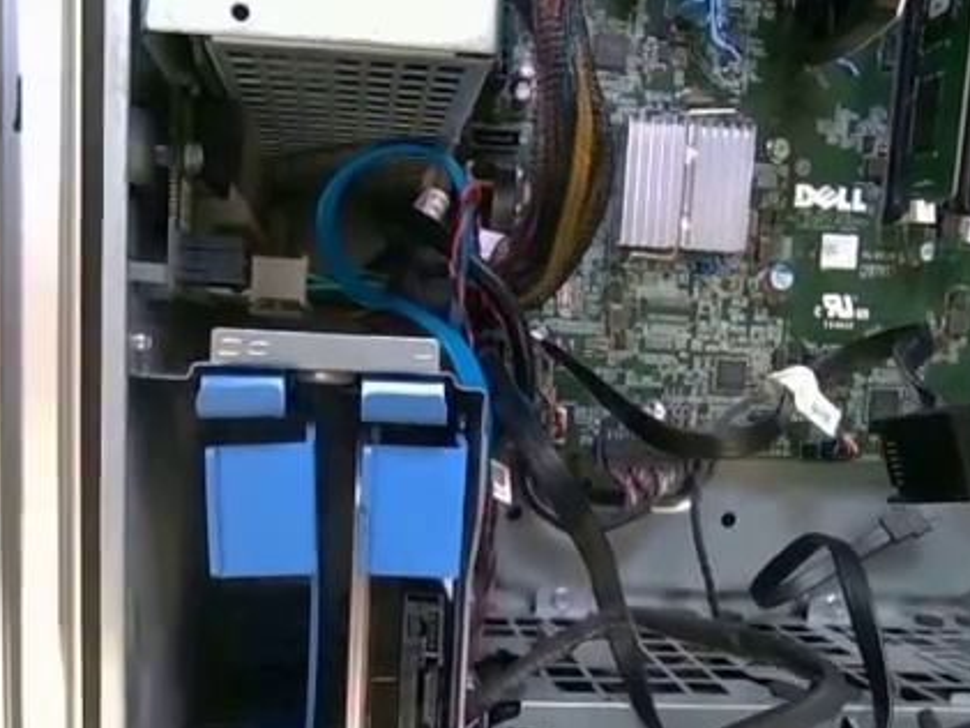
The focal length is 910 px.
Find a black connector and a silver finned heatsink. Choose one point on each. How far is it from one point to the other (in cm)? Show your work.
Black connector: at (938, 459), depth ≈ 13.4 cm
Silver finned heatsink: at (687, 164), depth ≈ 30.2 cm
Gap across the image ≈ 10.5 cm
Depth gap = 30.2 - 13.4 = 16.8 cm
Distance = sqrt(gap across the image^2 + depth gap^2) = sqrt(10.5^2 + 16.8^2) = 19.8 cm
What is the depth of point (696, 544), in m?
0.333
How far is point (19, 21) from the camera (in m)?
0.311
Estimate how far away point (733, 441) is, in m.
0.321
